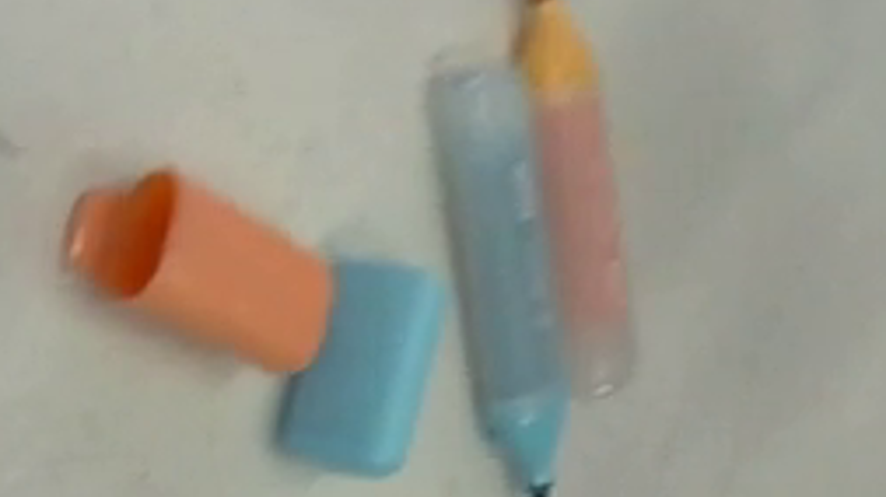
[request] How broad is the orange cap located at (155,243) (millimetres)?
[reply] about 22mm
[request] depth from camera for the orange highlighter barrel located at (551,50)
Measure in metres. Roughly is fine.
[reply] about 0.31m
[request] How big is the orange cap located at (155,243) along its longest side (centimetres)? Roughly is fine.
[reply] about 4cm
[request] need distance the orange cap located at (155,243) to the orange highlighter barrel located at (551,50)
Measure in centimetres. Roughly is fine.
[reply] about 13cm
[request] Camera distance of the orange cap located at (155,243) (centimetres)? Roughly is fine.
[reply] about 22cm
